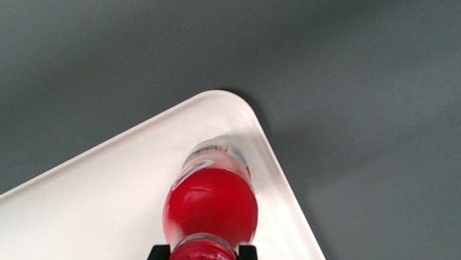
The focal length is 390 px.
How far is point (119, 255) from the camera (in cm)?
32.1
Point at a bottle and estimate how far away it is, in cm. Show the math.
Position in the image: (211, 209)
Endpoints: (165, 234), (253, 234)
Apparent span = 253 - 165 = 88 px
Actual span ≈ 4.1 cm
Depth = focal length * actual span / apparent span = 390 * 4.1 / 88 = 18.2 cm
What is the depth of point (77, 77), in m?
0.317
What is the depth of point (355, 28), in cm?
30.2
